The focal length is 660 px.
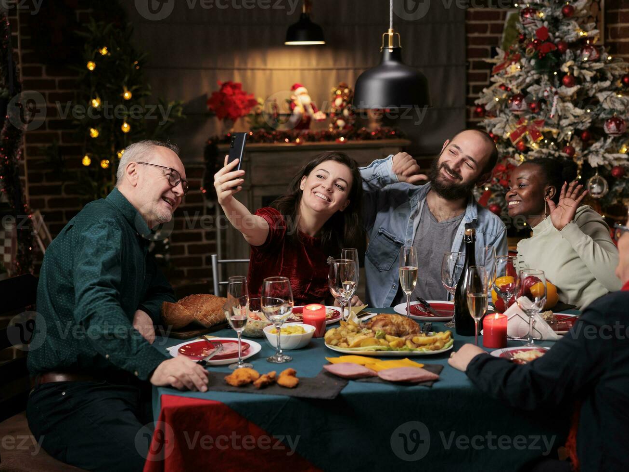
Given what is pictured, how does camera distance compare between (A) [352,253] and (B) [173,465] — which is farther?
(A) [352,253]

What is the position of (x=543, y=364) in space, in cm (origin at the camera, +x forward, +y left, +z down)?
(149, -52, 29)

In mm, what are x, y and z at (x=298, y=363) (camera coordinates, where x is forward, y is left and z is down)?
(1736, 43, 336)

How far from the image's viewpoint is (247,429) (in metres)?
1.51

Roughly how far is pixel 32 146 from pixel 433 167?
3518 millimetres

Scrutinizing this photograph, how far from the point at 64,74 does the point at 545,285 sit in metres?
4.32

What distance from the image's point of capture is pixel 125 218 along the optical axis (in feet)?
6.79

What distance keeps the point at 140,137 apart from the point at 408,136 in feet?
7.23

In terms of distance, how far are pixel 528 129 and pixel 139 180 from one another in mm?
3316

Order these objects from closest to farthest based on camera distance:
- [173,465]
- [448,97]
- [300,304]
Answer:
[173,465] → [300,304] → [448,97]

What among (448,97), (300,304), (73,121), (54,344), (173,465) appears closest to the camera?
(173,465)

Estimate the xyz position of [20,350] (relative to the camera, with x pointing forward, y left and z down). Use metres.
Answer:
(4.16, 1.85, 0.72)

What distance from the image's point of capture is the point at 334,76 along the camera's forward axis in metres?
5.45

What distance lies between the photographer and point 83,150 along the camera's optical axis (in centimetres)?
511

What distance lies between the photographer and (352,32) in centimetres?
545

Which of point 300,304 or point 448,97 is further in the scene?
point 448,97

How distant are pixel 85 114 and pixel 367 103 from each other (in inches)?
118

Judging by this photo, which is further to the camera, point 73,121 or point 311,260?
point 73,121

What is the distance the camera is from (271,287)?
5.65ft

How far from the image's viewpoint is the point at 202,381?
1556 mm

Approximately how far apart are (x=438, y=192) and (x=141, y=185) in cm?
123

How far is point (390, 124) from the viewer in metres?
5.53

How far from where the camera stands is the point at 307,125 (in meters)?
5.24
